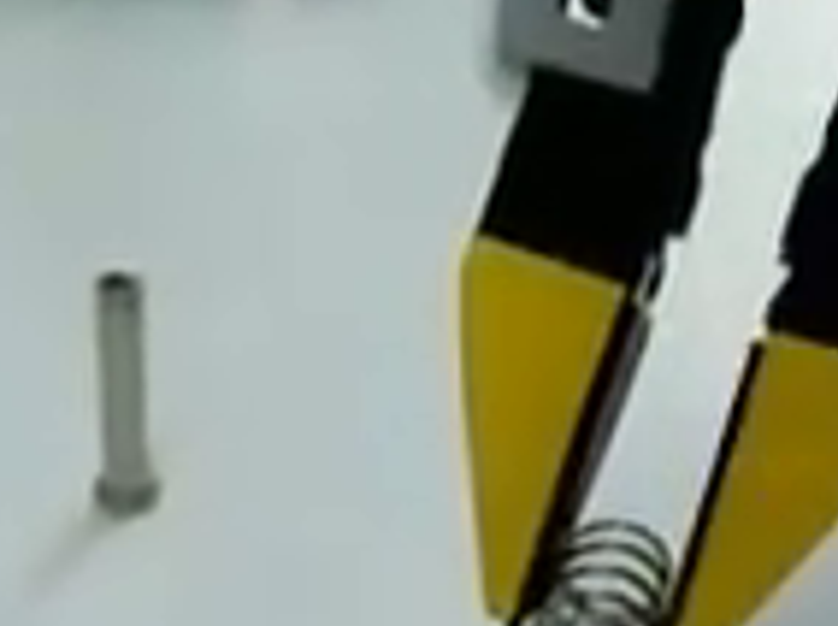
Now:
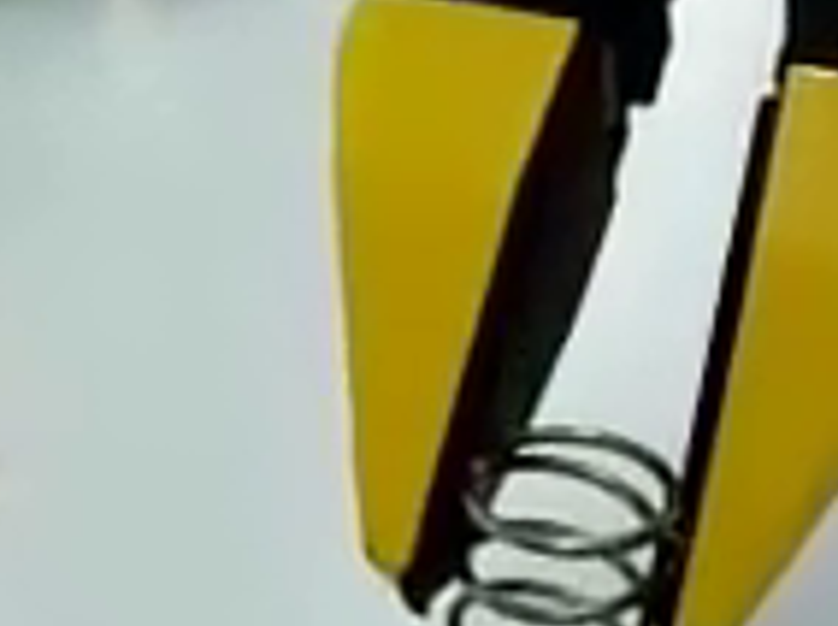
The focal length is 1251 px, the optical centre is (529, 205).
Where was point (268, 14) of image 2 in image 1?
[409, 12]
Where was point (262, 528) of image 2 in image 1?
[432, 528]
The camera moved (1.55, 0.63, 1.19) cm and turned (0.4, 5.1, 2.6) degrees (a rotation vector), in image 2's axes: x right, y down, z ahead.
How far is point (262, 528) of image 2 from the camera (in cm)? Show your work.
Match in image 1: (432, 528)
Lens distortion: too large to triangulate
Depth ≈ 27.0 cm
